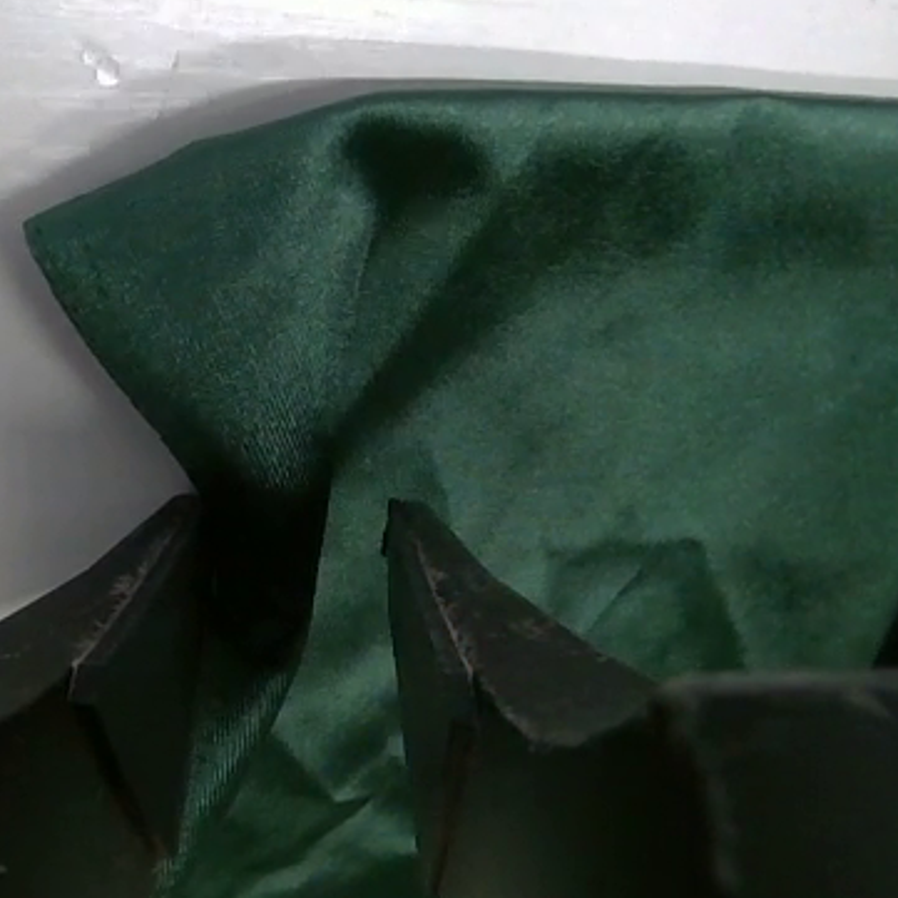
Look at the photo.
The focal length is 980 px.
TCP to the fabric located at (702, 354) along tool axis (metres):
0.05
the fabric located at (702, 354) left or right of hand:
right
